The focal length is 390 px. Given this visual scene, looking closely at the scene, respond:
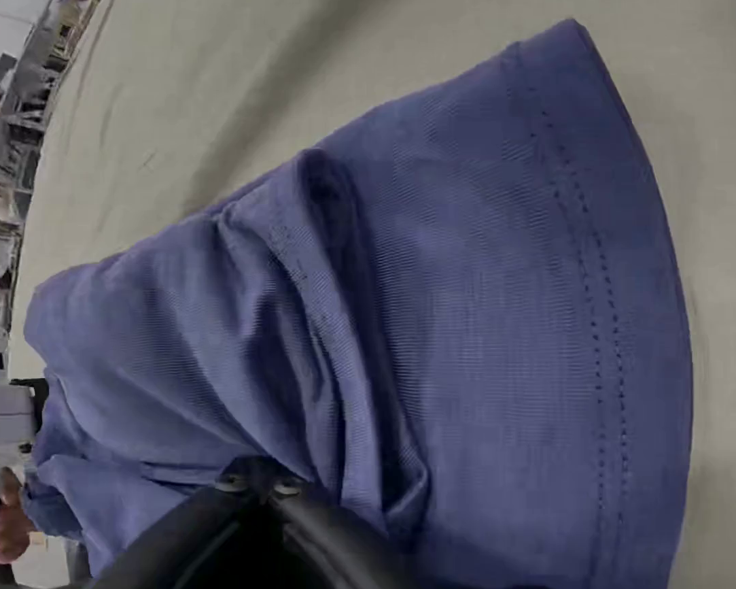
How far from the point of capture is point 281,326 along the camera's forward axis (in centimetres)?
9.6

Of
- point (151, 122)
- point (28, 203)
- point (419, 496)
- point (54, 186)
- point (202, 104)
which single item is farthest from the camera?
point (28, 203)

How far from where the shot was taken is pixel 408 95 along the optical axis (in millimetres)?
101

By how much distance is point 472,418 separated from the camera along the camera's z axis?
0.08 meters

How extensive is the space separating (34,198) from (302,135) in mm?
1223

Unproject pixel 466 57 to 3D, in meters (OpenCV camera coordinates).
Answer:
(0.032, -0.066, 0.098)

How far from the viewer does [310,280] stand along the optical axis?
95mm

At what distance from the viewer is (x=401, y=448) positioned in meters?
0.09

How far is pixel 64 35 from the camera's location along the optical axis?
3206mm

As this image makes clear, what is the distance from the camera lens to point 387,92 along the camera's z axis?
4.45 inches

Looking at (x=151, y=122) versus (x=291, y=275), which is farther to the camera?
(x=151, y=122)

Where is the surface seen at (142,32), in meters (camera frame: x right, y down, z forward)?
(-0.233, -0.302, 0.316)

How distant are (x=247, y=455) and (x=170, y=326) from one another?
0.05m

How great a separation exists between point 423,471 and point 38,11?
9481 millimetres

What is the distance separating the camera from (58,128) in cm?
68.3

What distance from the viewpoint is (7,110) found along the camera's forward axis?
1132mm

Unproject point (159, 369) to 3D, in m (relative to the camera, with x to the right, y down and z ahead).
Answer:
(-0.062, 0.023, 0.103)

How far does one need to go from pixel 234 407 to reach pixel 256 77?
0.479 ft

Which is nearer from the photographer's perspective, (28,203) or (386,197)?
(386,197)

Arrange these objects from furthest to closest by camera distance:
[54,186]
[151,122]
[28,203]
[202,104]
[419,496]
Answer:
[28,203] > [54,186] > [151,122] > [202,104] > [419,496]

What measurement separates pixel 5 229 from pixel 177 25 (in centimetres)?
329.5

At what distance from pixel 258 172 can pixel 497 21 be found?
0.10 meters

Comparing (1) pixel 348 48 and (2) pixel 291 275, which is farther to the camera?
(1) pixel 348 48
